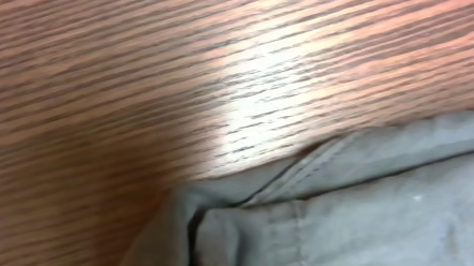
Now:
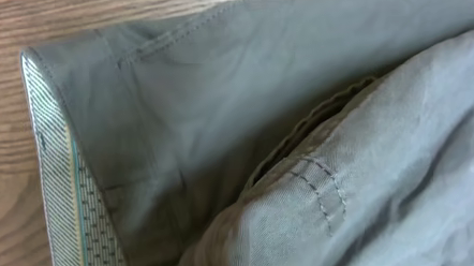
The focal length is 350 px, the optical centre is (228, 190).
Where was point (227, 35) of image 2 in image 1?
[360, 157]
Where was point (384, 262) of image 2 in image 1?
out of view
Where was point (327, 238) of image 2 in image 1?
out of view
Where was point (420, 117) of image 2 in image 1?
out of view
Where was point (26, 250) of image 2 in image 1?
out of view
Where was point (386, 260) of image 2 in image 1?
out of view
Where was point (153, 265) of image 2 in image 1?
out of view
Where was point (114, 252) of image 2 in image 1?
out of view
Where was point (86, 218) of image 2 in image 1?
out of view
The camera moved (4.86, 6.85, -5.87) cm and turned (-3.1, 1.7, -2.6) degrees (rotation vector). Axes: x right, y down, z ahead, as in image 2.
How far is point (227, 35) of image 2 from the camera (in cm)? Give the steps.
Same point in image 1: (360, 157)
Lens distortion: small
With the camera's turn undone = (360, 157) rotated by (3.1, -1.7, 2.6) degrees = (351, 144)
Parallax in x = 351 - 227 = 124 px
Pixels from centre = 351 - 228 = 123 px
Depth = (focal length * move right - pixels from centre * move ahead) / parallax = (350 * 4.86 - 123 * (-5.87)) / 124 = (1701 - (-722.01)) / 124 = 2423.01 / 124 = 19.5 cm
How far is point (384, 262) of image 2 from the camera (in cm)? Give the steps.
Same point in image 1: out of view, so can't triangulate
Depth by eye ~ 22.0 cm
